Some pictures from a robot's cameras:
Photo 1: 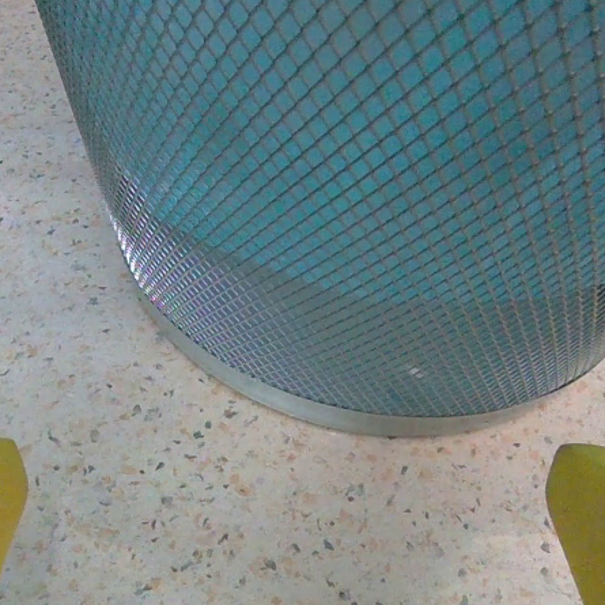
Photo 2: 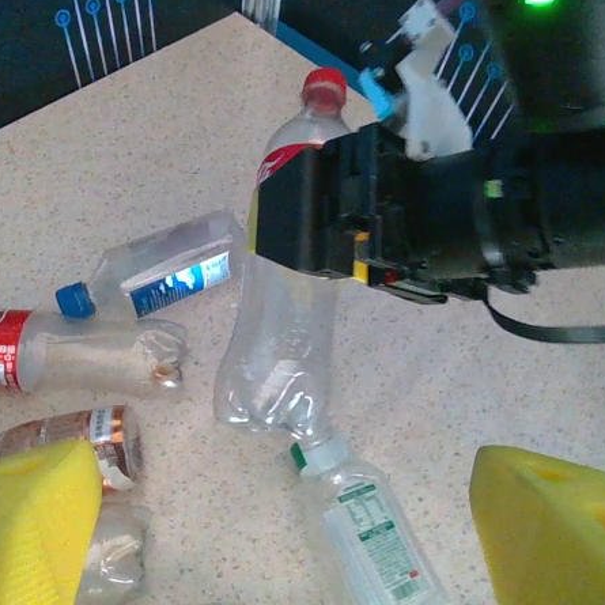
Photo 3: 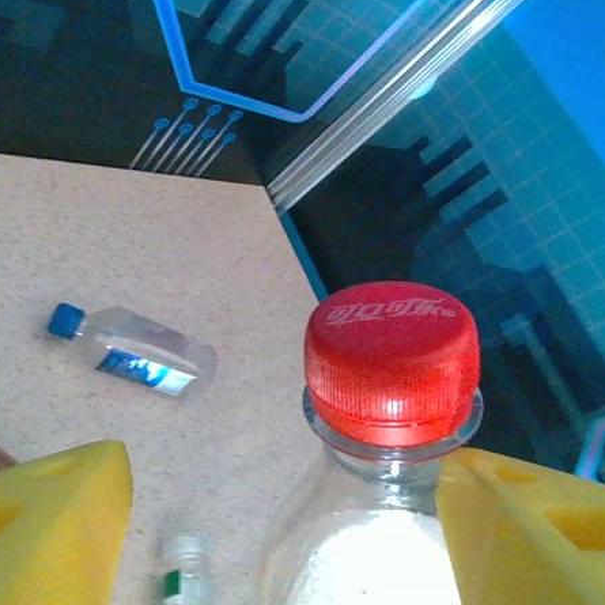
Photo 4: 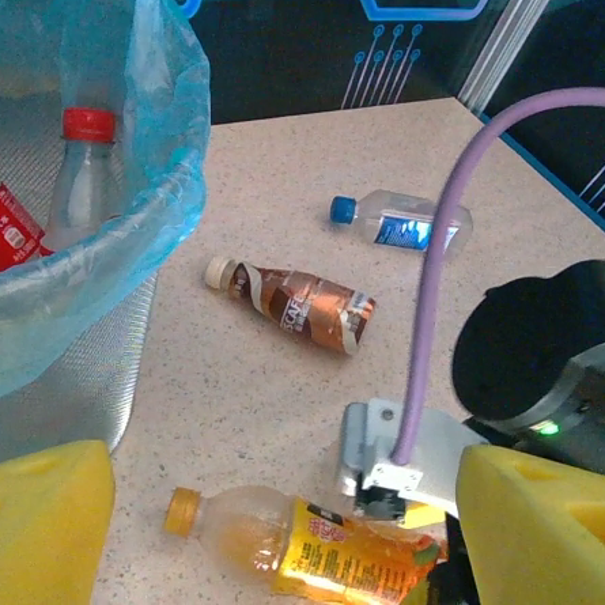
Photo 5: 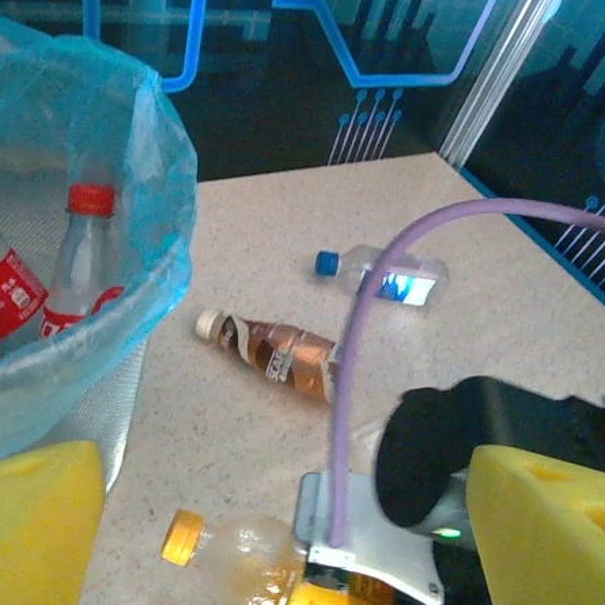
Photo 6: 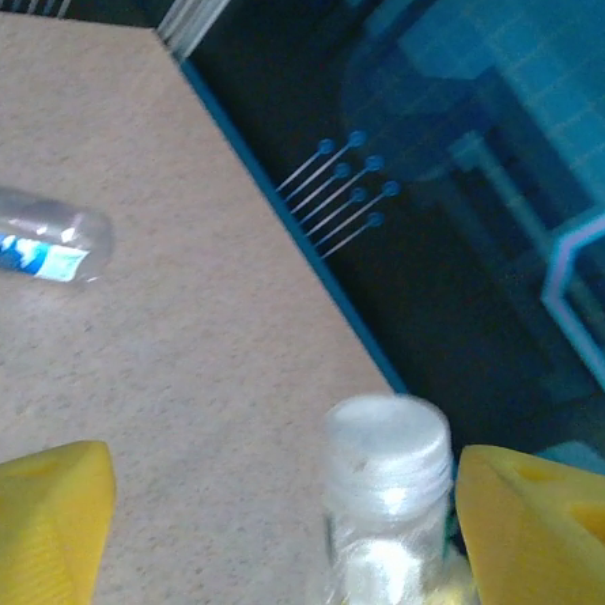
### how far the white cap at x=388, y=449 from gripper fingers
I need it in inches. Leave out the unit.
2.8

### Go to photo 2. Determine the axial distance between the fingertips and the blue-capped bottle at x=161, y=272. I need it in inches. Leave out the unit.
12.4

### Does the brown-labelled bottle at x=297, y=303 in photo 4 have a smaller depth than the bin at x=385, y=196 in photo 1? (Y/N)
N

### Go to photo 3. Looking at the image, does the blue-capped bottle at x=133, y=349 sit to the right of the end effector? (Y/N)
N

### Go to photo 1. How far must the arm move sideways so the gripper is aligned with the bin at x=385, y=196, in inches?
0.7 to the right

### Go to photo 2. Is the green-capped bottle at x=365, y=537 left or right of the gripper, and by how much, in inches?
2.0 to the right

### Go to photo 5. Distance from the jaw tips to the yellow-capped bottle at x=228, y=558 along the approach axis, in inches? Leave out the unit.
8.1

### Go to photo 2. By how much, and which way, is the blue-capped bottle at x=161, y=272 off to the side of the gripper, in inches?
3.9 to the left

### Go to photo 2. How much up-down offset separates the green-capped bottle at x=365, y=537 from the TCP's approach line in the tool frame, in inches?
8.8 down

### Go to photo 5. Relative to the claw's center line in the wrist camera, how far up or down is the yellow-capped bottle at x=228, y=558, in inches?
12.5 down

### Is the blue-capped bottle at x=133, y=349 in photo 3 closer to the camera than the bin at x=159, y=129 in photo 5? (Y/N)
N

